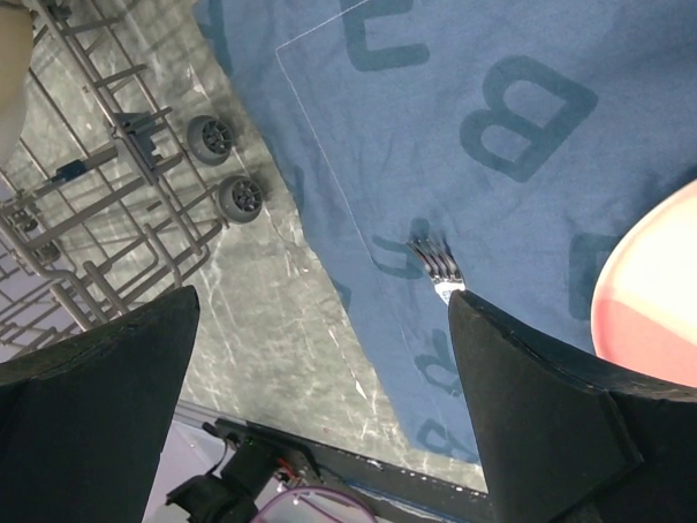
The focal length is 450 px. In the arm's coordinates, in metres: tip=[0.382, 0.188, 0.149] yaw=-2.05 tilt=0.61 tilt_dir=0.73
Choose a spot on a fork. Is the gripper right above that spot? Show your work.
Fork: pixel (439, 264)
Going straight down, the gripper lands at: (465, 151)
Gap right in the image ≈ -0.004 m
Gap up in the image ≈ -0.079 m
Image right, in the arm's axes = (cos(yaw), sin(yaw)) = (cos(-2.05), sin(-2.05)) = (-0.461, -0.887)
Image up, in the arm's axes = (-sin(yaw), cos(yaw)) = (0.887, -0.461)
Move = gap right × image right + gap up × image up = -0.004 × (-0.461, -0.887) + (-0.079) × (0.887, -0.461) = (-0.068, 0.040) m
New position = tip + move = (0.382, 0.188) + (-0.068, 0.040) = (0.314, 0.228) m
Distance to move = √((-0.068)² + 0.040²) = 0.079 m
Lined up (within 0.02 m)? 0.079 ≥ 0.02, so no
